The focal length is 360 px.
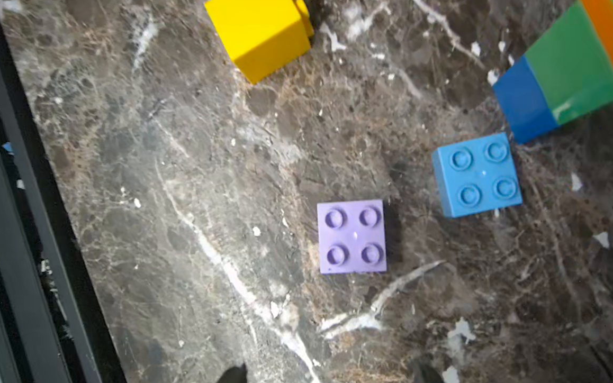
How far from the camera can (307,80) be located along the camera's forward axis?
19.8 centimetres

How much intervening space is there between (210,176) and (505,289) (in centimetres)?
16.5

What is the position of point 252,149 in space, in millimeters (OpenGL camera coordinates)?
(-30, 22, -201)

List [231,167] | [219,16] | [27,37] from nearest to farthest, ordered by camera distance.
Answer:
[219,16] → [231,167] → [27,37]

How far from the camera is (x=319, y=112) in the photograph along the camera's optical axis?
7.70 inches

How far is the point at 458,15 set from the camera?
0.609ft

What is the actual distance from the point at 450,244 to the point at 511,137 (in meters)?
0.06

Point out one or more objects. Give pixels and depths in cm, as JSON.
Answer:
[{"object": "lilac brick", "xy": [352, 237], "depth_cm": 16.9}, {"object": "yellow brick", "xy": [260, 21], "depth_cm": 17.0}, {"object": "light-blue brick", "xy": [477, 175], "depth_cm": 16.2}]

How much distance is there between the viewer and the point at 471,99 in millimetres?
182

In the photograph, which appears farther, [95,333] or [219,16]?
[95,333]

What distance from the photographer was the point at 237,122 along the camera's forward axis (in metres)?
0.20

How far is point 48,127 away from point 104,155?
4.1 cm

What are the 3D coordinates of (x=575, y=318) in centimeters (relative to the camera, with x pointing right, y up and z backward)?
(13.2, -5.8, -17.0)

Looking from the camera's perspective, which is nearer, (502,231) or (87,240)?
(502,231)

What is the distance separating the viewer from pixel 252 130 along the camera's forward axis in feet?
0.66

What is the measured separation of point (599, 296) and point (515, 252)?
4.3 centimetres

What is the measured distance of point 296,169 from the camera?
19.6cm

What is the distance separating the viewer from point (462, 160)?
162 mm
